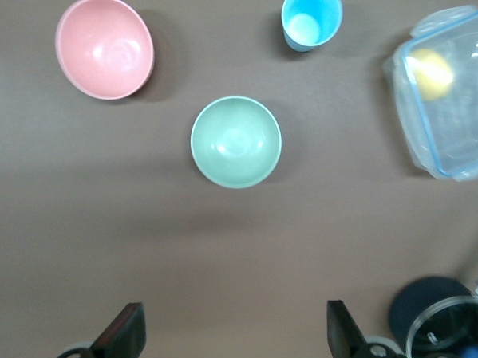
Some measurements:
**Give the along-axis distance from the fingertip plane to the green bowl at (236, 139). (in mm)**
approximately 353 mm

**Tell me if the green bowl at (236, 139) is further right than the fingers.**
no

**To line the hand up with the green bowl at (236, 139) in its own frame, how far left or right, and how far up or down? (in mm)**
left 20 mm, then up 107 mm

